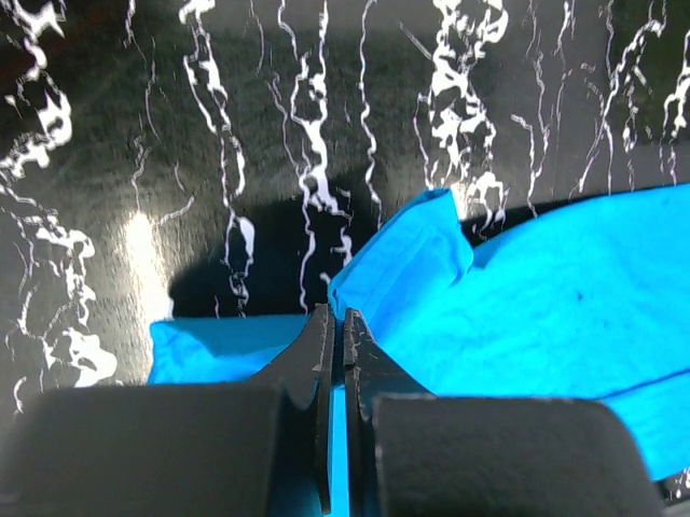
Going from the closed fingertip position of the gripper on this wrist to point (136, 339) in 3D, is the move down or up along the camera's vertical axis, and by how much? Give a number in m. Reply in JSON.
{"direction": "down", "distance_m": 0.032}

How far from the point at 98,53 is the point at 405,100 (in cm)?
18.8

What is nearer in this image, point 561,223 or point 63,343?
point 63,343

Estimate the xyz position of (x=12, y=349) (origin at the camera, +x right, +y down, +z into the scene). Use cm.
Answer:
(-20.9, 5.4, 26.0)

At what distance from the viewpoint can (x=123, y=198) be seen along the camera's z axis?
0.839 feet

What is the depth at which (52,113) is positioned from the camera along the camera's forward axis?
235 mm

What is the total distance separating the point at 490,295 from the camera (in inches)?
13.53

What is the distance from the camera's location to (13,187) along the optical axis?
239 mm

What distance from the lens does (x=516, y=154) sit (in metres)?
0.32

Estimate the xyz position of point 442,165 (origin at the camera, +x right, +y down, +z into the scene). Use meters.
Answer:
(0.070, -0.071, 0.307)

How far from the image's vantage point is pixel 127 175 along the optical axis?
0.830 ft

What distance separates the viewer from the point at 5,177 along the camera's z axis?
0.24 m

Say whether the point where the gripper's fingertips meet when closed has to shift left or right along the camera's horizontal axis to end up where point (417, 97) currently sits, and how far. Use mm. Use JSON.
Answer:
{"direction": "right", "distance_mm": 51}

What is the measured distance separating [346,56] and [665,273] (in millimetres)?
356

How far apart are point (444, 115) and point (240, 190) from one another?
0.15 m

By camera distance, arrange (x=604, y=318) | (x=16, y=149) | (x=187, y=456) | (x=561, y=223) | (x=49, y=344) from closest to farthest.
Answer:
(x=187, y=456)
(x=16, y=149)
(x=49, y=344)
(x=561, y=223)
(x=604, y=318)

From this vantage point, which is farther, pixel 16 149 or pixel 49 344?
pixel 49 344

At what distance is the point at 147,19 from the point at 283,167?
0.366 ft

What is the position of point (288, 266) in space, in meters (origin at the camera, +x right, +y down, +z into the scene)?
(-0.041, 0.003, 0.294)

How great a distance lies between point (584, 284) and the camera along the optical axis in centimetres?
36.9

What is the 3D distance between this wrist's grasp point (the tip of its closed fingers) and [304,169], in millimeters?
157

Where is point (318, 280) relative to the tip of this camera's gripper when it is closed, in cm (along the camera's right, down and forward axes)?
(-1.8, -0.6, 15.4)

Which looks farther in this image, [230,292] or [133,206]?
[230,292]

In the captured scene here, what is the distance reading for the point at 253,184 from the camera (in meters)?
0.27

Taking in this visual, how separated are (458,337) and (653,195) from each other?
0.22 m

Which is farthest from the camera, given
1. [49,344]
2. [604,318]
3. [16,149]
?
[604,318]

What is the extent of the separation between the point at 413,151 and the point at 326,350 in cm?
22.9
